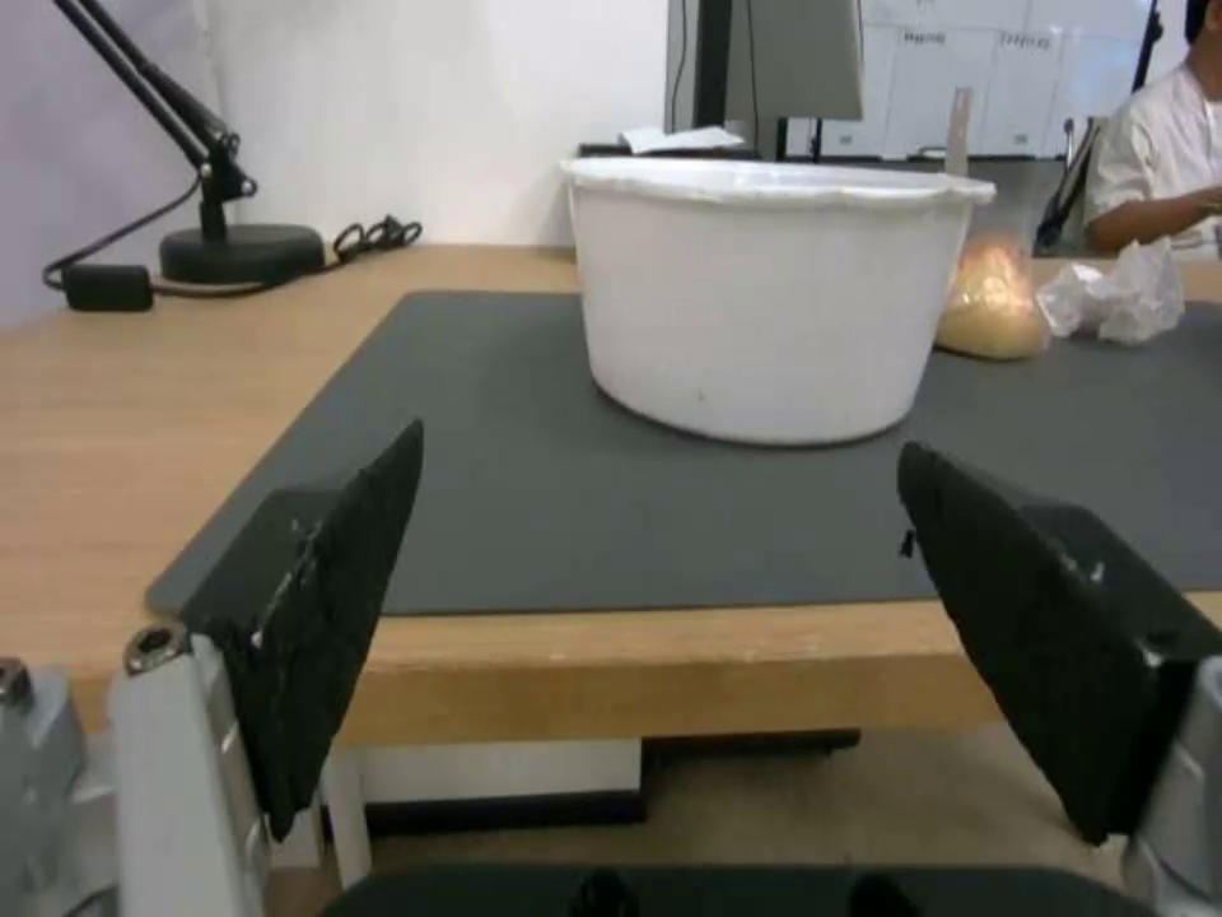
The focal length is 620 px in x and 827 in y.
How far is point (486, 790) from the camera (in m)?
1.080
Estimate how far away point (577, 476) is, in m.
0.285
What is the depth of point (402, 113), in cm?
78.2
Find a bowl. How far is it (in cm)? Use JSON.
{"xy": [770, 293], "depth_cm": 27.4}
